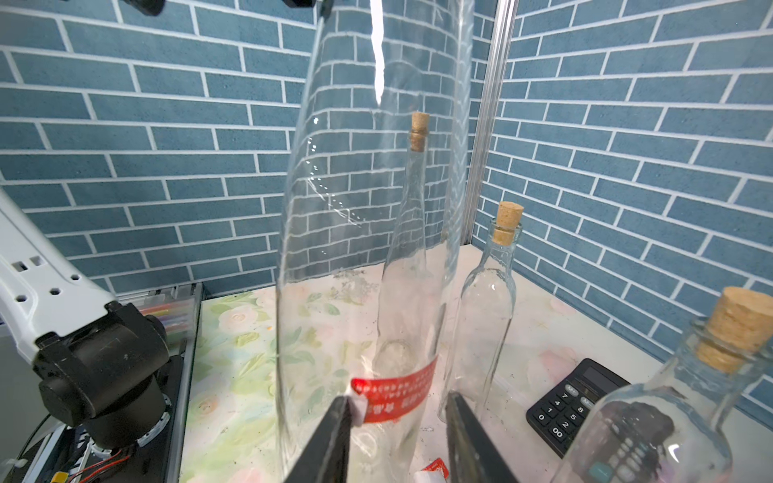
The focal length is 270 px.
In which lateral direction, left or right, does the red label @ [436, 467] sit relative to the gripper? Answer in a sentence. With respect to the fingers, the red label @ [436, 467] is located on the right.
In which lateral direction, left or right, does the black calculator @ [559, 411] sit relative to the gripper? Answer in a sentence. With respect to the fingers, the black calculator @ [559, 411] is located on the right.
In which lateral direction, left or right, does the bottle @ [487, 302] sit relative to the gripper? Answer in a sentence. With respect to the fingers, the bottle @ [487, 302] is located on the right.
How far ahead of the fingertips is the red label @ [436, 467], measured along the gripper's pointing direction? Answer in a sentence. Ignoring sideways offset, the red label @ [436, 467] is ahead of the fingertips along the gripper's pointing direction by 115 mm.
How much farther forward along the gripper's axis is the bottle @ [487, 302] than the fingertips? Answer in a sentence. Depth-wise, along the approach, the bottle @ [487, 302] lies in front of the fingers by 166 mm.
how far ahead of the gripper tips is the black calculator @ [559, 411] along its axis
Answer in a sentence. For the fingertips to be even with the black calculator @ [559, 411], the arm must advance 178 mm.
